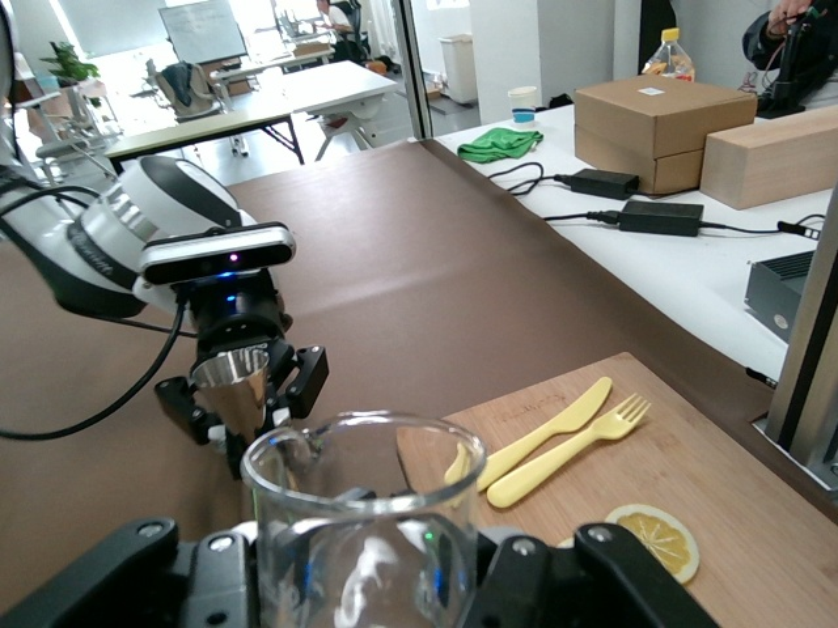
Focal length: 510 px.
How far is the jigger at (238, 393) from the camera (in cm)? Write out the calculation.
Real size ≈ 4.2 cm
Opposite edges: (214, 411), (266, 373)
Size in pixels = sqrt((266 - 214)^2 + (411 - 373)^2) = 64 px
Depth = focal length * real size / size in pixels = 510 * 4.2 / 64 = 33.5 cm
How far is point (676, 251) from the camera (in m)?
0.68
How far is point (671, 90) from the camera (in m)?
0.87
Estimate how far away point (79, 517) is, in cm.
45.9
